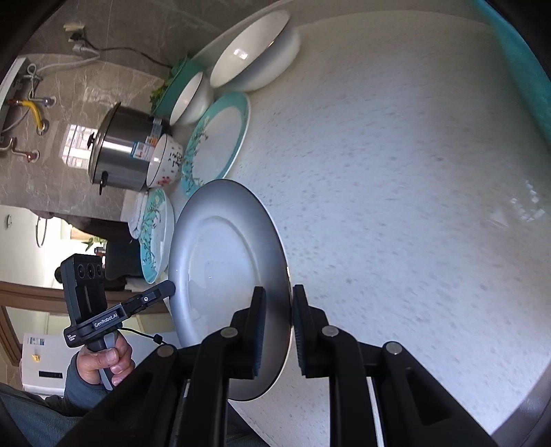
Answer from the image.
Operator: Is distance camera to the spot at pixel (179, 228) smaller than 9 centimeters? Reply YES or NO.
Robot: NO
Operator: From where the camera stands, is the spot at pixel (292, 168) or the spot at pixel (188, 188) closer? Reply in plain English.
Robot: In the depth comparison of the spot at pixel (292, 168) and the spot at pixel (188, 188), the closer one is the spot at pixel (292, 168).
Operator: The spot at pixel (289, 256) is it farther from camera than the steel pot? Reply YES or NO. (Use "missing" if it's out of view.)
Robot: NO
